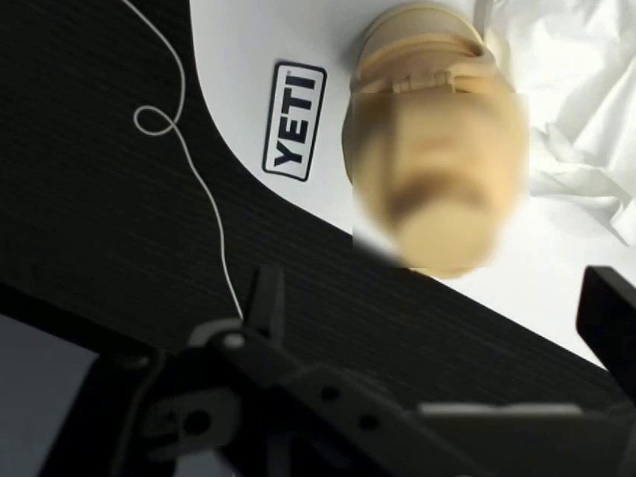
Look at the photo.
More than 2.8 cm wide: is that true of the YETI sticker at (295, 121)?
1. Yes
2. No
Answer: 1. Yes
How long is the YETI sticker at (295, 121) in reality?
1. 10.0 cm
2. 21.4 cm
Answer: 1. 10.0 cm
Tell me which of the cap at (447, 237) and the YETI sticker at (295, 121) is more distant from the lens.
1. the cap
2. the YETI sticker
Answer: 2. the YETI sticker
